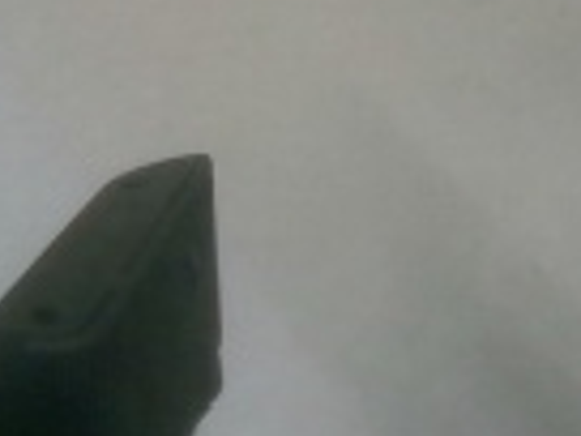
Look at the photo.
camera-to-spot at pixel <61, 211> distance: 17.4 centimetres
deeper object, the spot at pixel <83, 177> vs the spot at pixel <544, 386>: the spot at pixel <83, 177>
less depth (the spot at pixel <100, 395> vs the spot at pixel <399, 198>): the spot at pixel <100, 395>
